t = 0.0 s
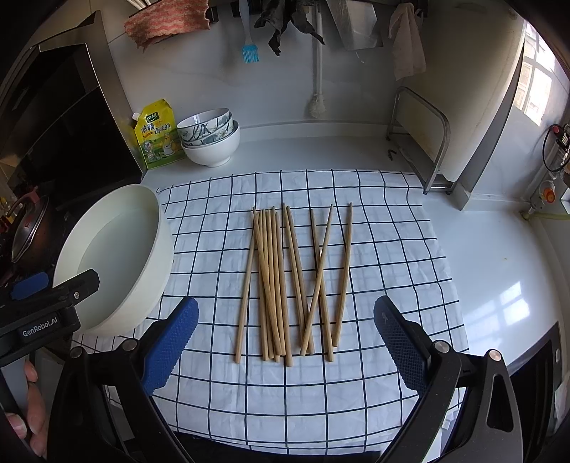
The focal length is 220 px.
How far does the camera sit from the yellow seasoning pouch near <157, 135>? About 44.6 cm.
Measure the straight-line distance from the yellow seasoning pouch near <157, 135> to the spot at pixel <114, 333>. I get 47.3 cm.
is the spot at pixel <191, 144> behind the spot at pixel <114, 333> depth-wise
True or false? true
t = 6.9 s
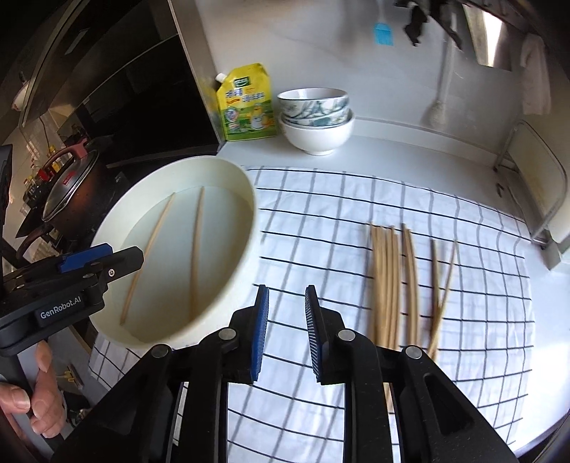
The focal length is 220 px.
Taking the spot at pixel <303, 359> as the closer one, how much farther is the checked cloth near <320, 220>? The checked cloth near <320, 220> is 9.4 cm farther back.
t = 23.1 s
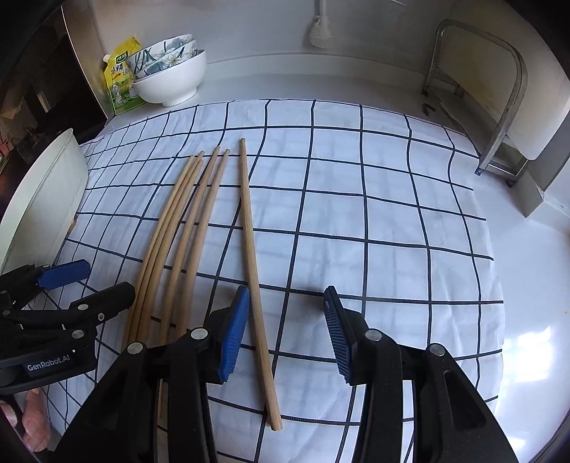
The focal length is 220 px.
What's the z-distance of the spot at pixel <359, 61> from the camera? Depth: 25.7 cm.
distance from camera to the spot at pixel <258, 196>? It's 16.6 cm away.
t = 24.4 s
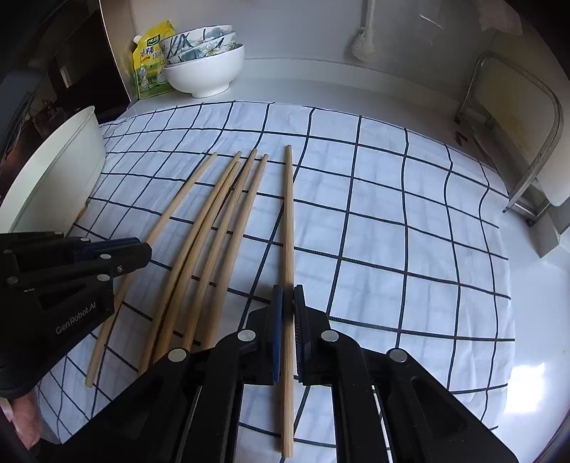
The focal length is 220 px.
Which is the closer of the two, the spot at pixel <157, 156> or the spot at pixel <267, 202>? The spot at pixel <267, 202> is closer.
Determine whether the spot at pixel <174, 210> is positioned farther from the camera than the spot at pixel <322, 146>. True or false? false
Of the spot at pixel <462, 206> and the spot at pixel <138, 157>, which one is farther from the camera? The spot at pixel <138, 157>, it's more distant.
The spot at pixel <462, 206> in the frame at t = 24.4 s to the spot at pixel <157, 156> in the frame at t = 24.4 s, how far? They're about 32.3 cm apart.
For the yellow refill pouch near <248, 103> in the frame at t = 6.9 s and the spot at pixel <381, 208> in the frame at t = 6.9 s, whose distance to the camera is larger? That's the yellow refill pouch near <248, 103> in the frame at t = 6.9 s.
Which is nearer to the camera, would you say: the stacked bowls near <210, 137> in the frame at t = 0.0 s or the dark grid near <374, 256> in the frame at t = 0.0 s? Going with the dark grid.
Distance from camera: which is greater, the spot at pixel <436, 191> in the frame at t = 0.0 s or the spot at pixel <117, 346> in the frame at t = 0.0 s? The spot at pixel <436, 191> in the frame at t = 0.0 s sits farther back.
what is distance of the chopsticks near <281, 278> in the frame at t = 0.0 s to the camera Roughly 29.6 cm from the viewpoint.
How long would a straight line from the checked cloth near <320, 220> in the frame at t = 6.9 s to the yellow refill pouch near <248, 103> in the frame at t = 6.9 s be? My estimate is 31.9 cm.
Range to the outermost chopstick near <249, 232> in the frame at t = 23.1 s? 14.9 cm from the camera.
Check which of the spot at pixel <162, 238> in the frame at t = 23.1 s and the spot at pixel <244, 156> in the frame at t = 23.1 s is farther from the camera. It's the spot at pixel <244, 156> in the frame at t = 23.1 s.
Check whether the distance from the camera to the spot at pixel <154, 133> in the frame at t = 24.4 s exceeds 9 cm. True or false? true
